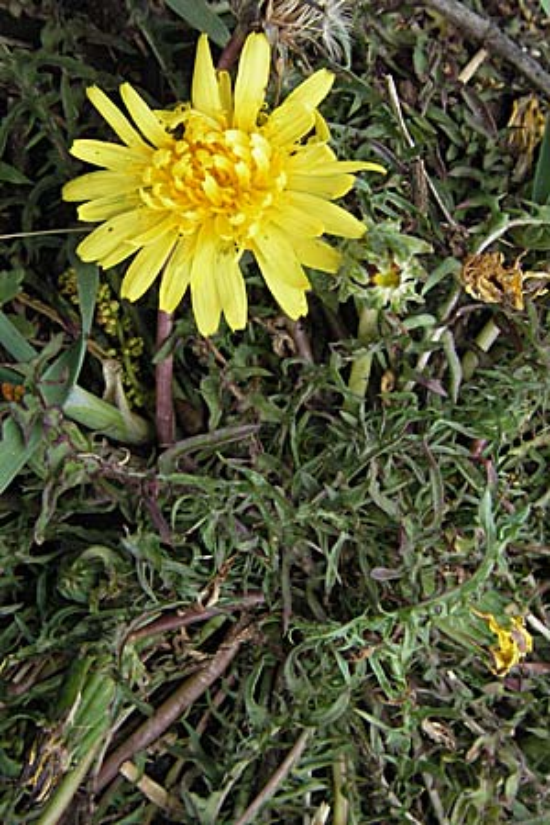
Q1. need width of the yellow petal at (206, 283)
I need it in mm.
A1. approximately 3 mm

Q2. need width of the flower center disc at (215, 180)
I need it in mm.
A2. approximately 17 mm

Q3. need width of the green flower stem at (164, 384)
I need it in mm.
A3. approximately 2 mm

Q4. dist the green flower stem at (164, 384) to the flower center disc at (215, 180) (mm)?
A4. approximately 38 mm

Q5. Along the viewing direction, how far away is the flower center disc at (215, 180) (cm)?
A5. approximately 20 cm

